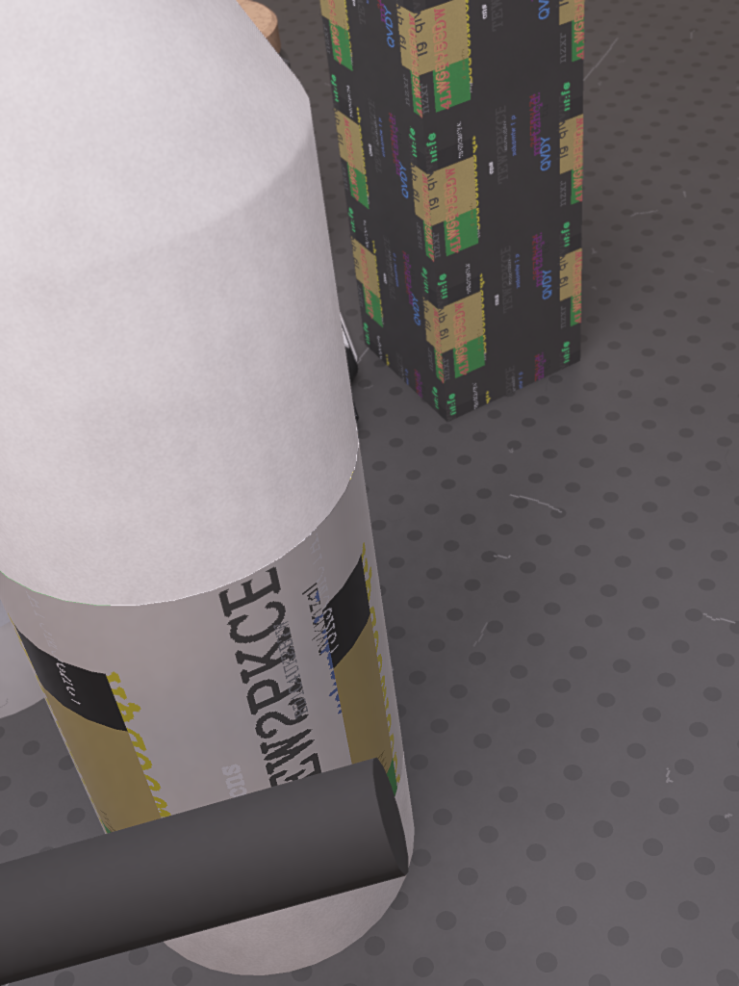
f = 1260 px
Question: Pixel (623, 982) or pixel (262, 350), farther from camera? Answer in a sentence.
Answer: The farther one is pixel (623, 982).

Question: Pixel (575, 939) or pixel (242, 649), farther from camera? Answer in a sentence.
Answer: The farther one is pixel (575, 939).

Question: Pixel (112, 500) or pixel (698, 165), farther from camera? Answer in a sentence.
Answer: The farther one is pixel (698, 165).

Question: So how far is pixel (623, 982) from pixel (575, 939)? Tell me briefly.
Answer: Estimated: 1.7 centimeters.

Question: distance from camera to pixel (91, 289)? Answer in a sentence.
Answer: The depth is 20.1 centimeters.

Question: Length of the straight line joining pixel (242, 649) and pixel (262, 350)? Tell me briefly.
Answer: Just about 7.1 centimeters.

